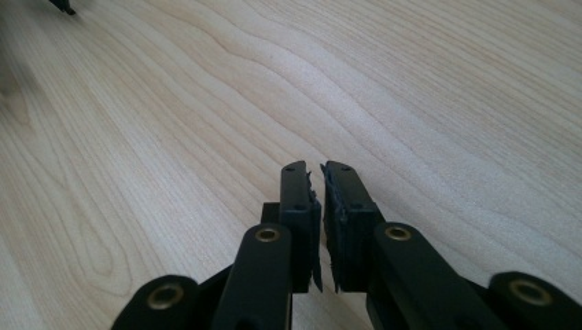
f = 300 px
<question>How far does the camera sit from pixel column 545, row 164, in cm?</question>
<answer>11.2 cm</answer>
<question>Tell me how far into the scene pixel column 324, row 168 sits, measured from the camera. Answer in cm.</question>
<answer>9.8 cm</answer>
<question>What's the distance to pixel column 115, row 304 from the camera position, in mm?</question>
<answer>125 mm</answer>
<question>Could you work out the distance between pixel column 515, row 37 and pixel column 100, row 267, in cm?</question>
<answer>20.9 cm</answer>
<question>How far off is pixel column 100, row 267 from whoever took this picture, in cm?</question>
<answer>13.2 cm</answer>
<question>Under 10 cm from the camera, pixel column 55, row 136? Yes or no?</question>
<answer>no</answer>
